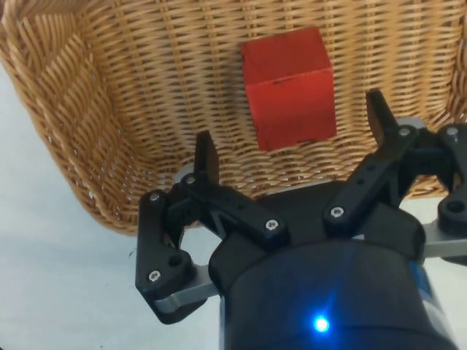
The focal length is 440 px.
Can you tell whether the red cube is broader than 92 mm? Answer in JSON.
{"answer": false}
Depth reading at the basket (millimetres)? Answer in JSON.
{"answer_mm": 300}
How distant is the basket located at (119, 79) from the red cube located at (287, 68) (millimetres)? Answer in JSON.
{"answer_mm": 118}
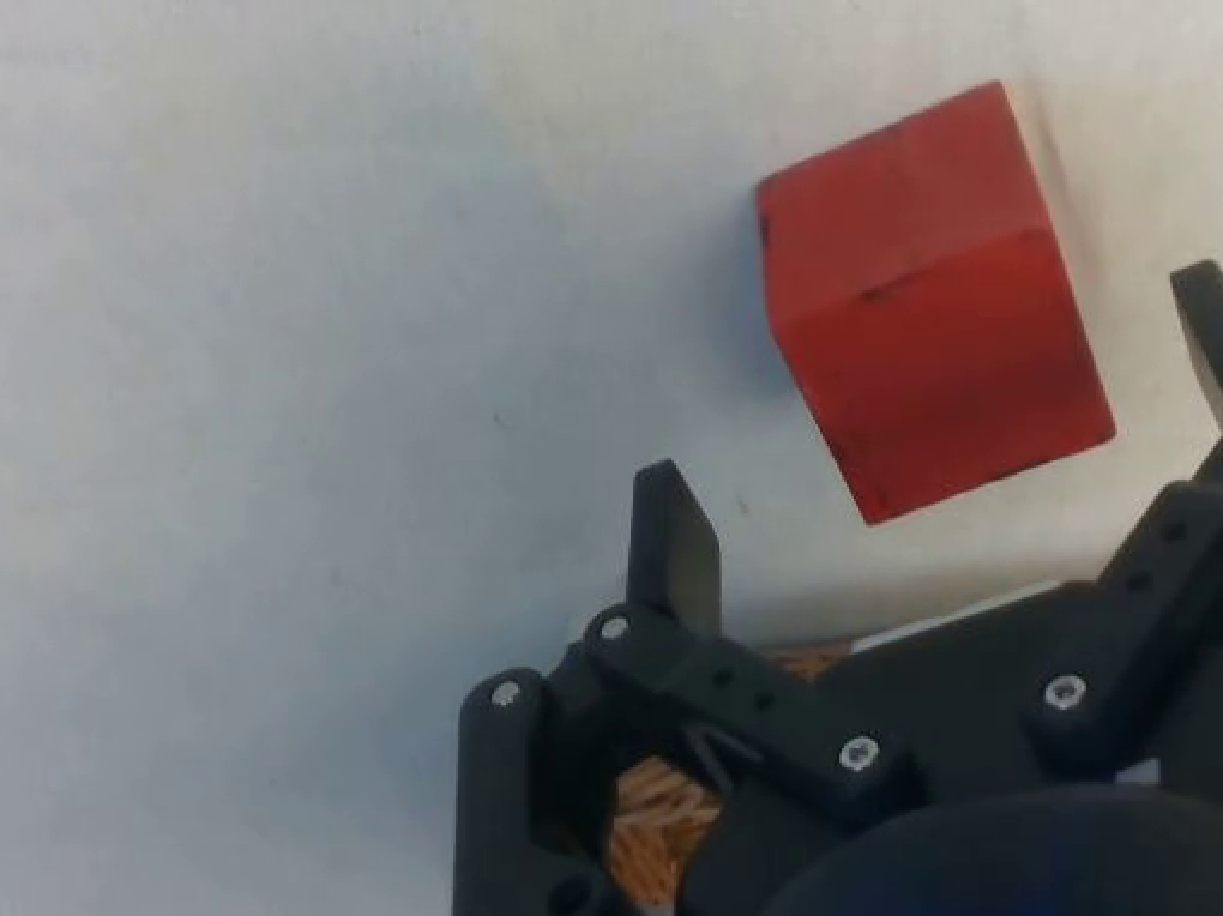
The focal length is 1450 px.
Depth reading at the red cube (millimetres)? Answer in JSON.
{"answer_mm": 241}
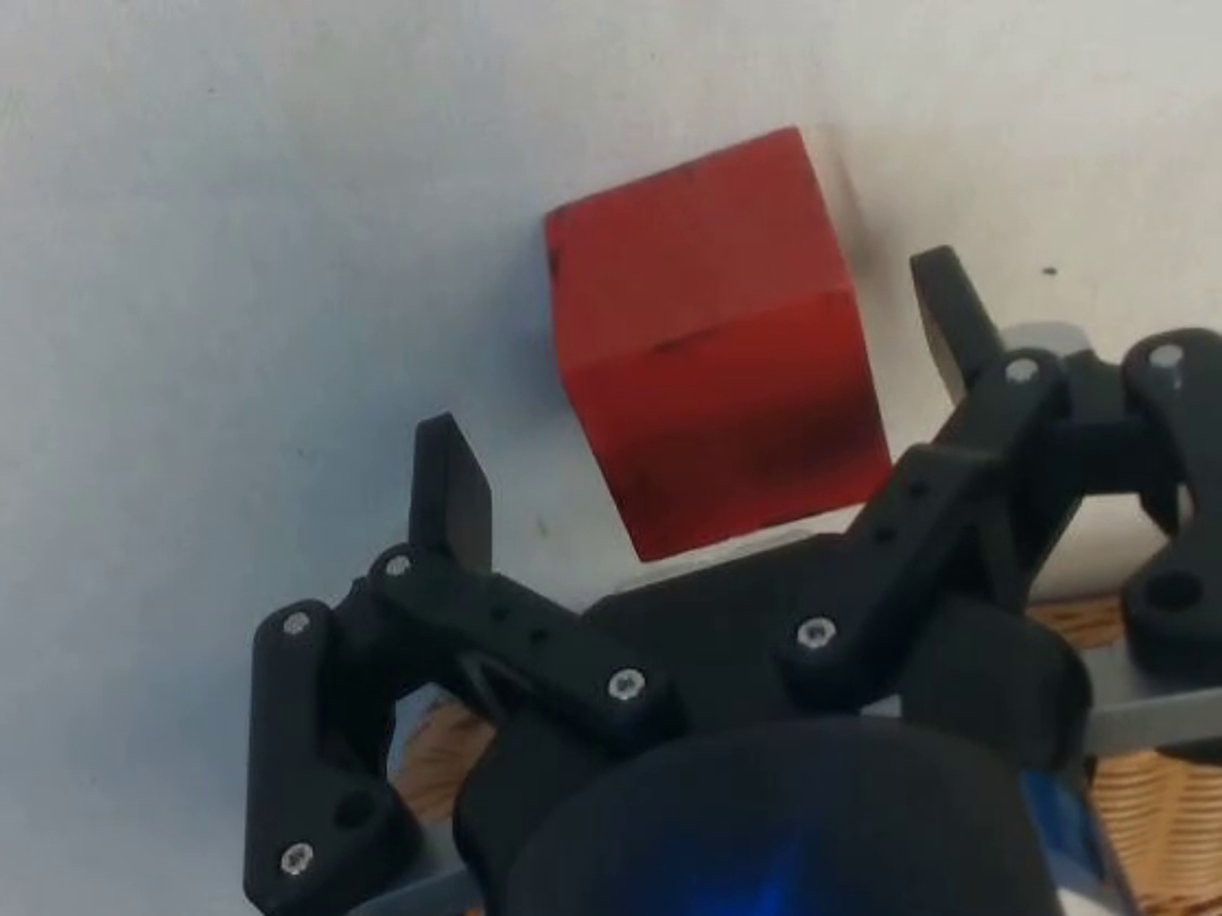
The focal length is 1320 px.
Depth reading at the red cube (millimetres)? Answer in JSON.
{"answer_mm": 215}
